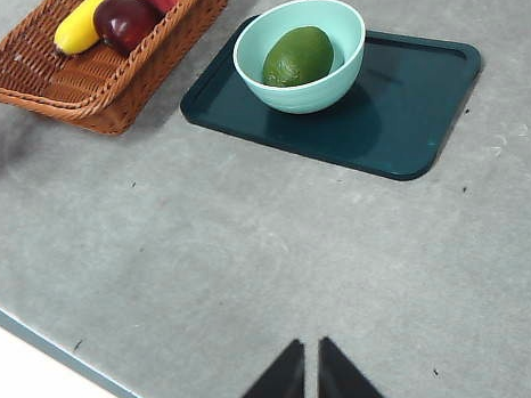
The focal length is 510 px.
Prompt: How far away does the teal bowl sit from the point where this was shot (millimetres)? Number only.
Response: 423

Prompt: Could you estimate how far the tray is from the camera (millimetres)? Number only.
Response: 466

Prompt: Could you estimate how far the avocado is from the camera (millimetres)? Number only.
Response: 445

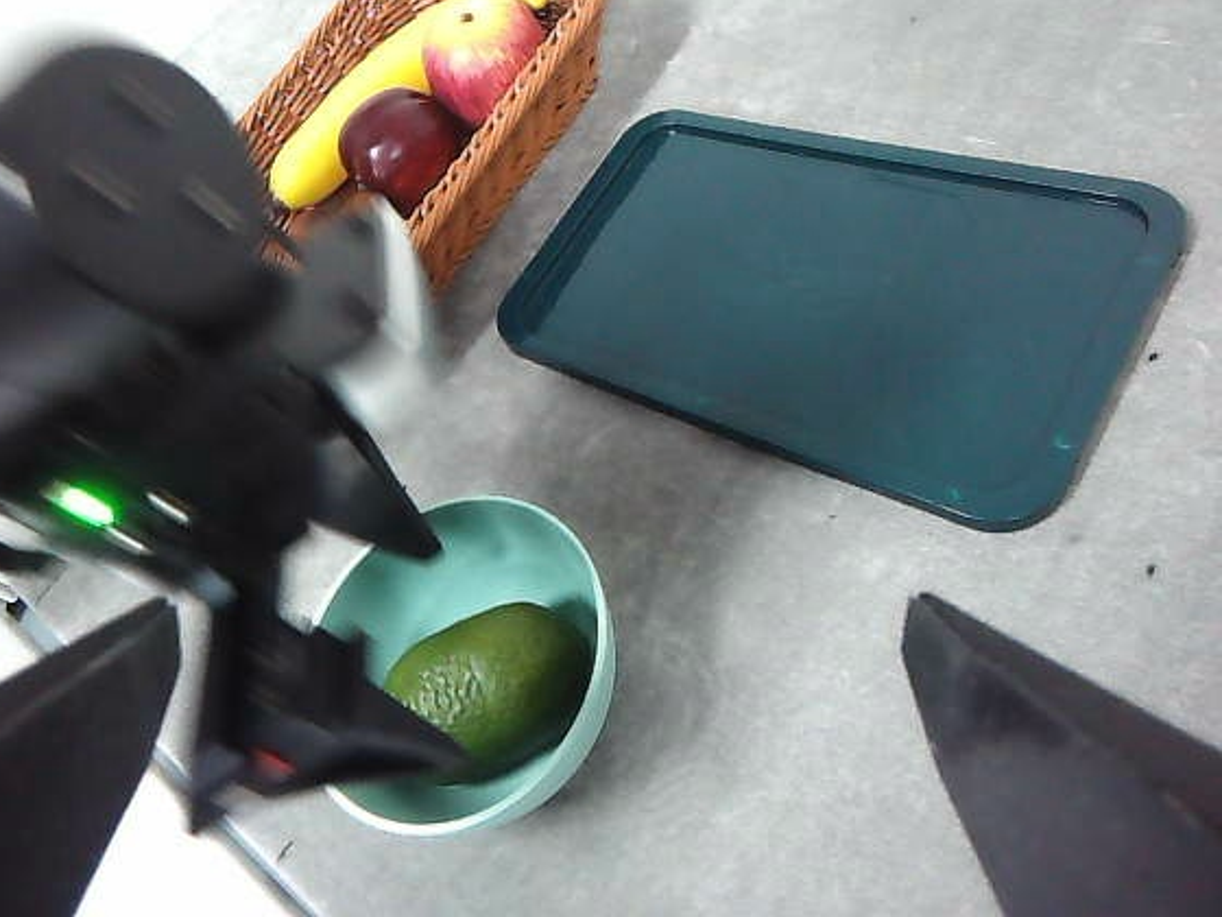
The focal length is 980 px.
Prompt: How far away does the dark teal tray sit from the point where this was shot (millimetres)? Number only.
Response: 420

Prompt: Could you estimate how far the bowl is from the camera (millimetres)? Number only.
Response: 381

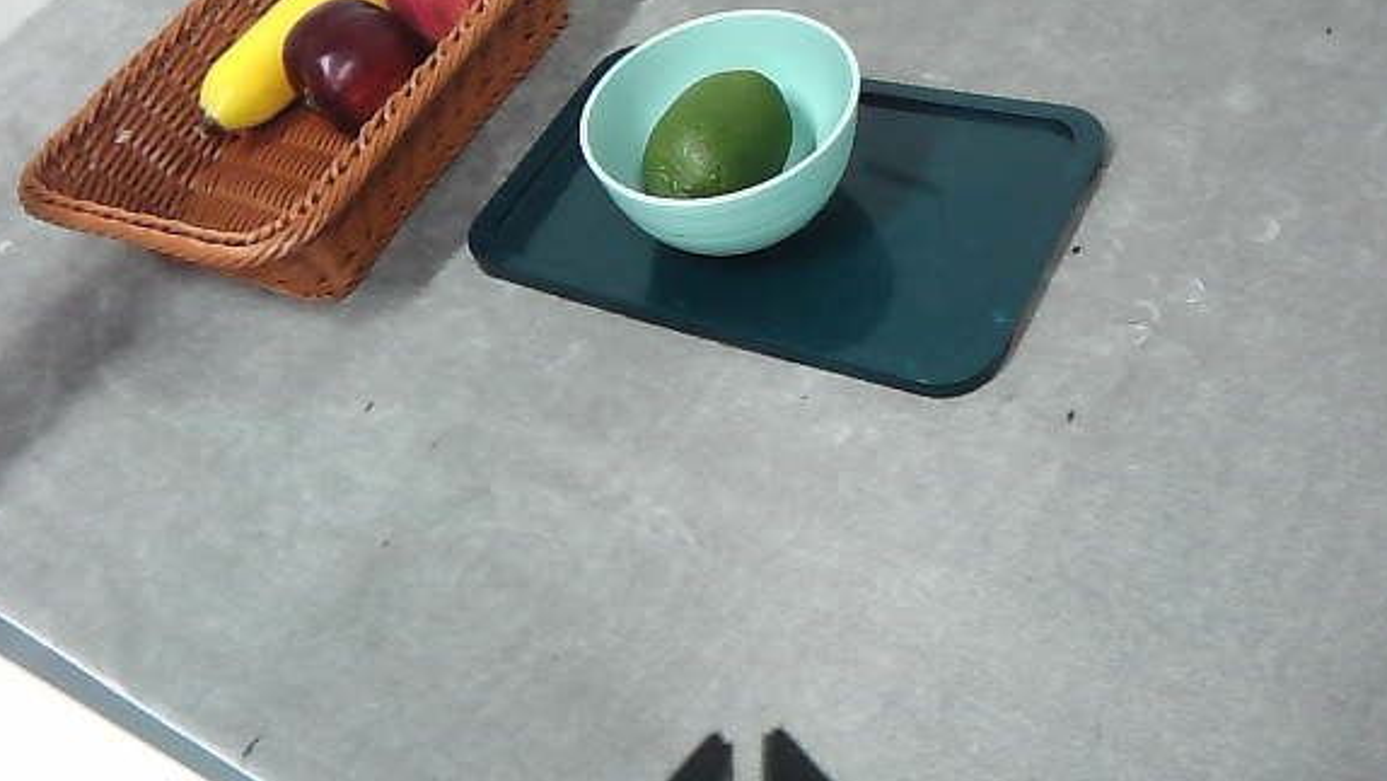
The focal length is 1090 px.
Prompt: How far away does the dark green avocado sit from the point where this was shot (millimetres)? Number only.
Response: 446

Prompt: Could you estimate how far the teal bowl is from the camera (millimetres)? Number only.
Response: 428

